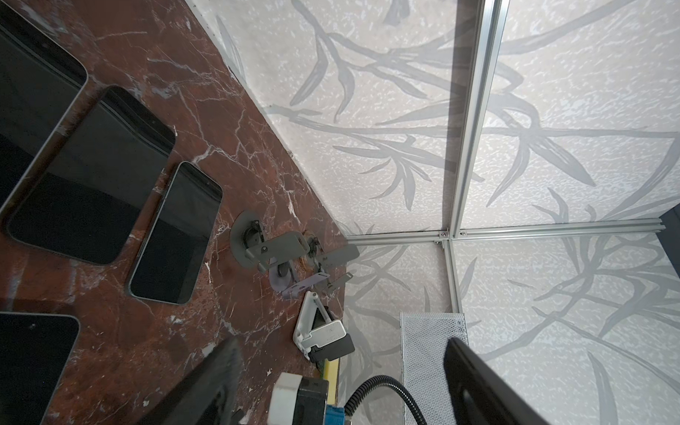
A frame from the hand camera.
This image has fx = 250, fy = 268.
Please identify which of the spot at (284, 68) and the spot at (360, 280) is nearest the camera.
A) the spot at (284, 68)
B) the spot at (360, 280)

A

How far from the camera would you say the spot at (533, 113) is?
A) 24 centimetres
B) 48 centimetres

B

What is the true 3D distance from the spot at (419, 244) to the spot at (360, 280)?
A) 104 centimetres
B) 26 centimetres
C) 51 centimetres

B

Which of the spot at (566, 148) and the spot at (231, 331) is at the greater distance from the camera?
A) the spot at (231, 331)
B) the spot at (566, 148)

B

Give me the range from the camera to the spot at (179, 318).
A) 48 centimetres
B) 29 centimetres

B

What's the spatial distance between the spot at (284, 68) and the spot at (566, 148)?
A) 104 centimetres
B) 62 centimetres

B

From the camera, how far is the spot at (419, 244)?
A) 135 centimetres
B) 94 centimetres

B

